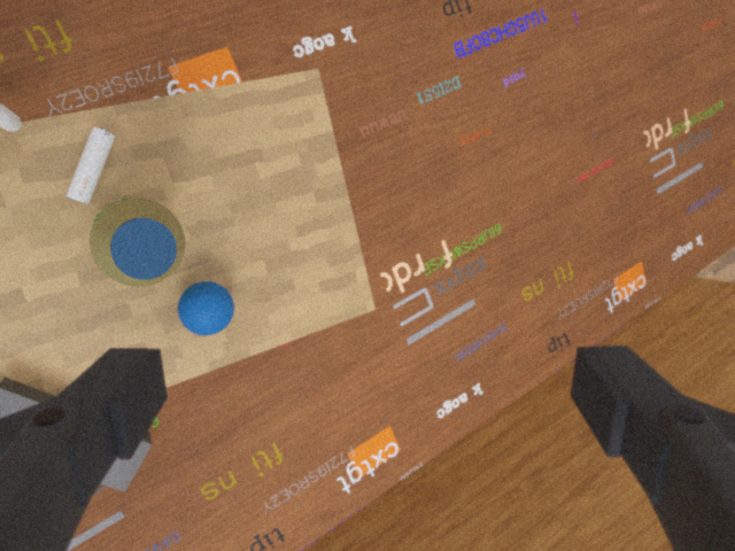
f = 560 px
The real-world distance between the battery near (91, 165) and point (311, 300) is approximately 19.0 centimetres.
The real-world distance between the ball near (206, 308) and the bottle near (137, 241) is approximately 12.6 centimetres.
The real-world distance between point (185, 21) and point (163, 473) is approximately 33.6 centimetres.
The real-world distance between point (558, 33) and point (261, 72) is approximately 30.0 centimetres.
